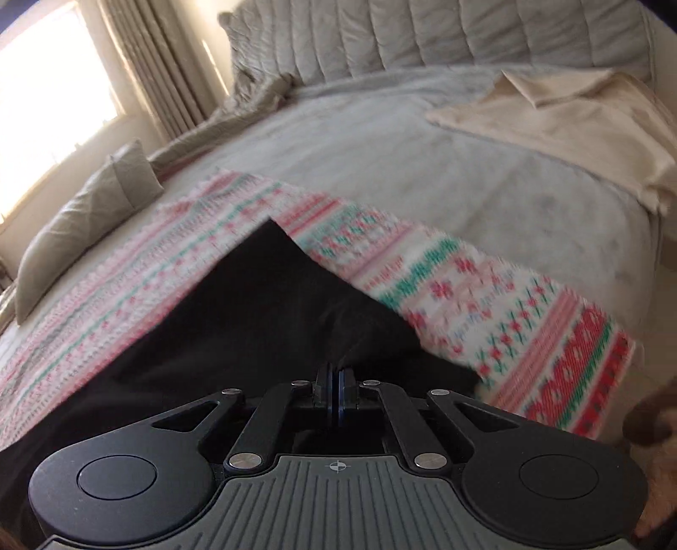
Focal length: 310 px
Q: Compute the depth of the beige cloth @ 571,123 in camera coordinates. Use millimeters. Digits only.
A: 283
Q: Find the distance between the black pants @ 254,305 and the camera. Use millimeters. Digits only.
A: 220
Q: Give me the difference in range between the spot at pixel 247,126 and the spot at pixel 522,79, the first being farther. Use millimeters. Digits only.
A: 587
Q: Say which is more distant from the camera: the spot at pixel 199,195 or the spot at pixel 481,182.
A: spot at pixel 199,195
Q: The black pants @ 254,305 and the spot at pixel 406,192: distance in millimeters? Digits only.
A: 193
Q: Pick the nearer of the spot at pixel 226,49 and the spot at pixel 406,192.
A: spot at pixel 406,192
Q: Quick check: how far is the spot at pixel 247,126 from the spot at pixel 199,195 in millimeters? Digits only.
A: 581
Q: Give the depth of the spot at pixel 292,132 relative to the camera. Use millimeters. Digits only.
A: 672
